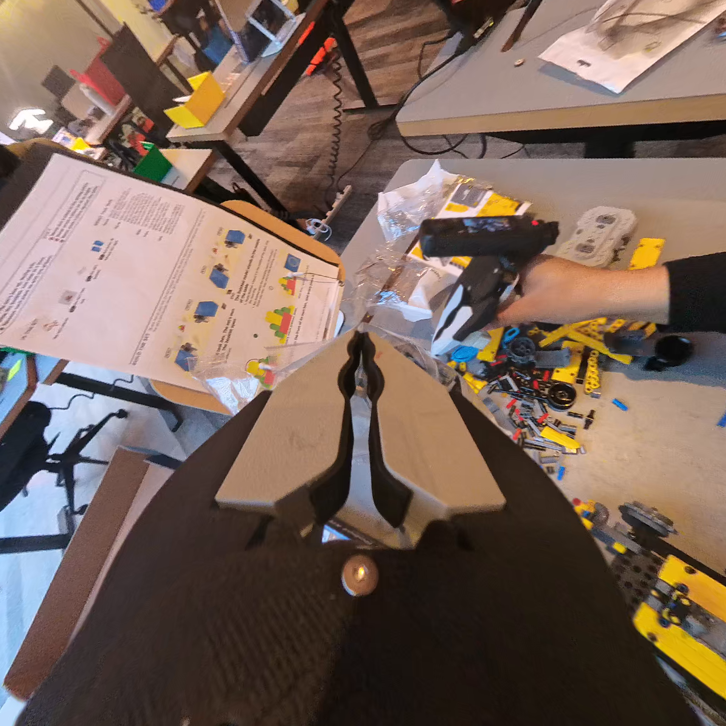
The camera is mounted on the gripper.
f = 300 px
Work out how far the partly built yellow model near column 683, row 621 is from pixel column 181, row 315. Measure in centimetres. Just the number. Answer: 60.0
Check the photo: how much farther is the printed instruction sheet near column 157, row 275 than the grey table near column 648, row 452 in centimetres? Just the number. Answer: 8.9
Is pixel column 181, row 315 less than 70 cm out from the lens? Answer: yes
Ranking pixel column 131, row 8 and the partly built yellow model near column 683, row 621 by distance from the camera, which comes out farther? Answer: pixel column 131, row 8
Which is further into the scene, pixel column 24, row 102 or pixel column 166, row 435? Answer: pixel column 24, row 102
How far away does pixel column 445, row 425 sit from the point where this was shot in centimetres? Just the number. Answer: 8.4
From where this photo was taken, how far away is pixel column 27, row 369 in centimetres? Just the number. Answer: 130.2
